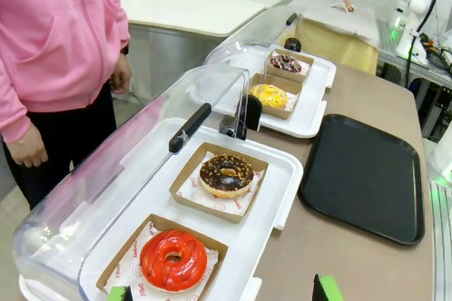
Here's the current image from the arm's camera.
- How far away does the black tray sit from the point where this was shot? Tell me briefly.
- 0.616 m from the camera.
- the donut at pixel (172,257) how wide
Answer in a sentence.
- My estimate is 0.091 m.
